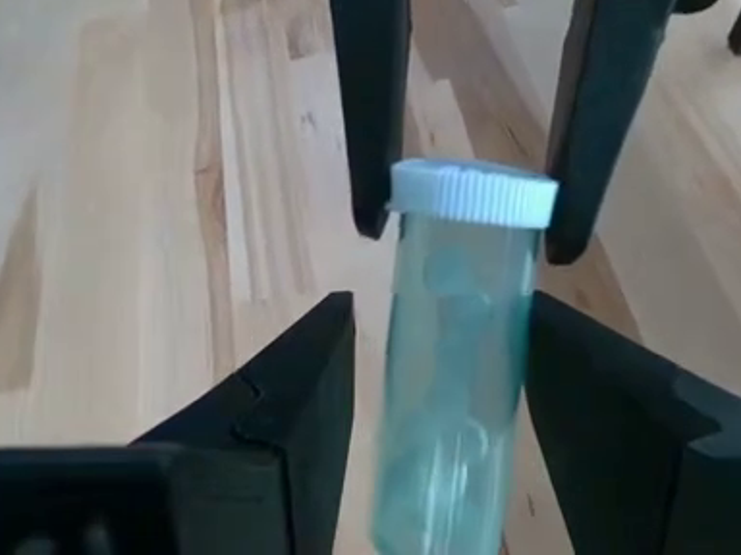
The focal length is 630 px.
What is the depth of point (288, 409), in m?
0.065
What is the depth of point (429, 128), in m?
0.337
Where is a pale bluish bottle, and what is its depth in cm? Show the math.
Location: (456, 342)
Edge pixels: (387, 355), (524, 363)
Size in the image = √((524 − 387)² + (363 − 355)²) = 137 px
Real size ≈ 2.1 cm
Distance from the camera = focal length × real size ÷ size in the image = 630 × 2.1 ÷ 137 = 9.7 cm
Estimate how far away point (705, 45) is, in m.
0.353
